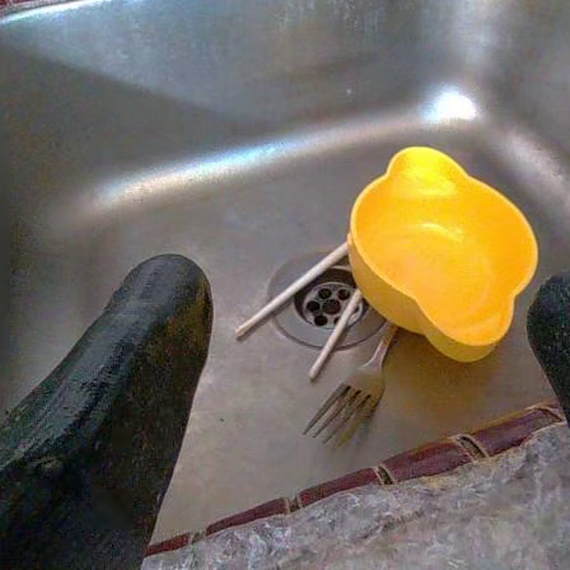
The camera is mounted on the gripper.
Judging by the image, how wide do you think the yellow bowl is, in millimeters?
approx. 103 millimeters
Give the depth of the yellow bowl relative to the camera. Use millimeters.
approx. 299 millimeters
